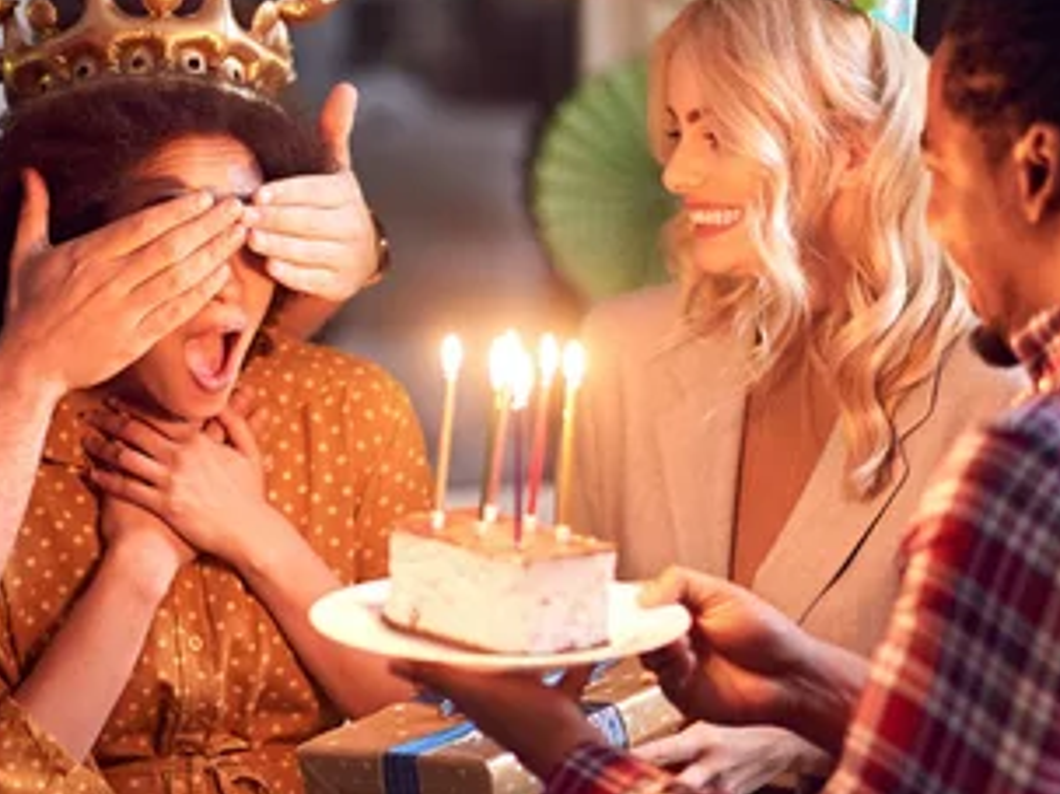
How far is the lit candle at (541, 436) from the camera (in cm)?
179.7
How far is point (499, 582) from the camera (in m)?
1.782
